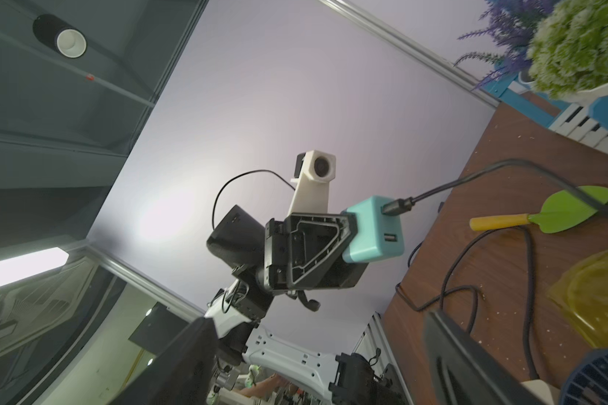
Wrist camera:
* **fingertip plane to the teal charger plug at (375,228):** 8 cm.
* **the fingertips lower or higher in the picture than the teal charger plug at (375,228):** Lower.
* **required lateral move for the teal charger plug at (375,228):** Right.
